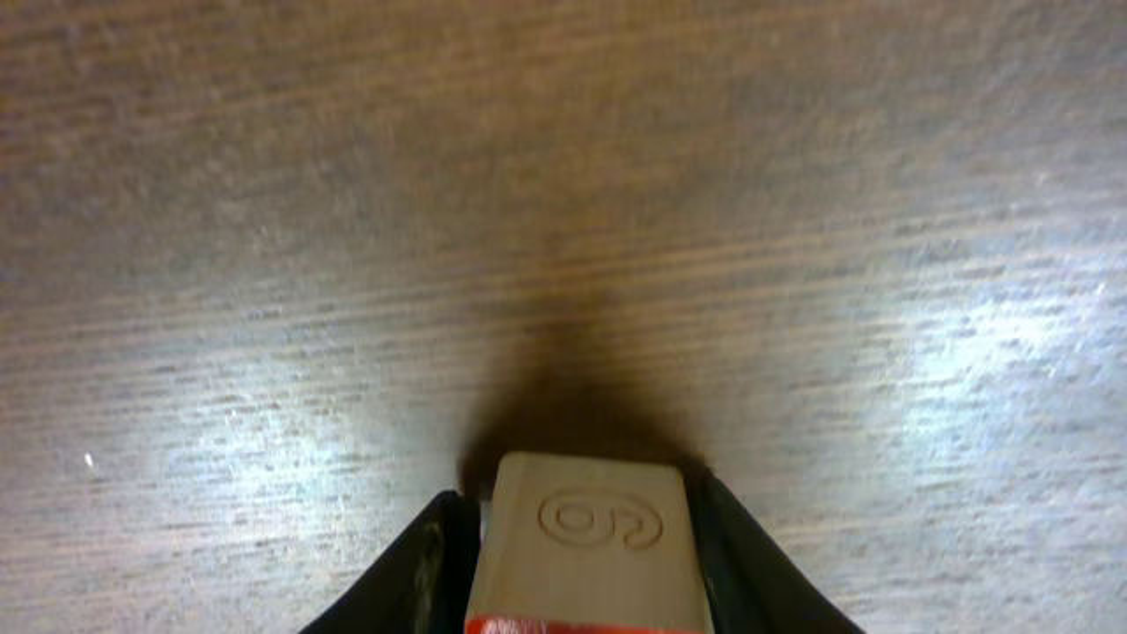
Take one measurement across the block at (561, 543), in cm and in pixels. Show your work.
Actual size ≈ 2.8 cm
Edges: (483, 543), (692, 543)
Size in the image = 692 − 483 = 209 px
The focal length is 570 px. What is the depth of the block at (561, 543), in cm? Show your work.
Depth = focal length × actual size ÷ size in the image = 570 × 2.8 ÷ 209 = 7.6 cm
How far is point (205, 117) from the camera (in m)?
0.074
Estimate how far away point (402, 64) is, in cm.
7.0
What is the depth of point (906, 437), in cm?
9.0
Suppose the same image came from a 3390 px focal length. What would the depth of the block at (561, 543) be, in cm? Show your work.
Depth = focal length × actual size ÷ size in the image = 3390 × 2.8 ÷ 209 = 45.4 cm
